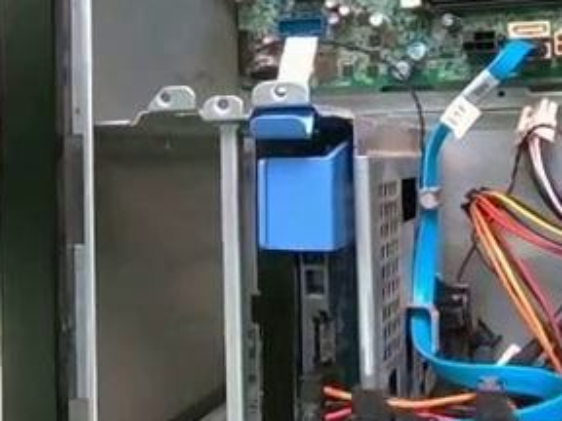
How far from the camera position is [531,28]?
1.035 feet

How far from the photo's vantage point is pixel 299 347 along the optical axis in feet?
0.74

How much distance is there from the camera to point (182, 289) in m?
0.33

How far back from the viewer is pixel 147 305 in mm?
305

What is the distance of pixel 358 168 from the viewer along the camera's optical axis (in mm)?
222

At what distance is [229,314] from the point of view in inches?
9.13

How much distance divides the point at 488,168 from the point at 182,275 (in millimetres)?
142

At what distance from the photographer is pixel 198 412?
0.33 meters

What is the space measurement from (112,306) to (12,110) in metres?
0.08

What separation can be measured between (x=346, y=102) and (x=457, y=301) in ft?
0.35

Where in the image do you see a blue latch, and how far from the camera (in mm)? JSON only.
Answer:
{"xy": [301, 186], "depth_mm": 219}

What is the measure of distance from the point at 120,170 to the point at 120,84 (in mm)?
33

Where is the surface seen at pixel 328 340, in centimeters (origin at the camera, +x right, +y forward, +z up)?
(1.4, 22.4, -3.6)

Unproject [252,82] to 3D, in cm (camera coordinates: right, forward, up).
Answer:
(-1.3, 36.9, 6.1)

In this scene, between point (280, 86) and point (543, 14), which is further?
point (543, 14)

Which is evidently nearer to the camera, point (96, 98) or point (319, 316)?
point (319, 316)

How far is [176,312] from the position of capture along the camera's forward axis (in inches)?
12.82

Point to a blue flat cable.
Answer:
(432, 234)

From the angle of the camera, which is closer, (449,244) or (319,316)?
(319,316)
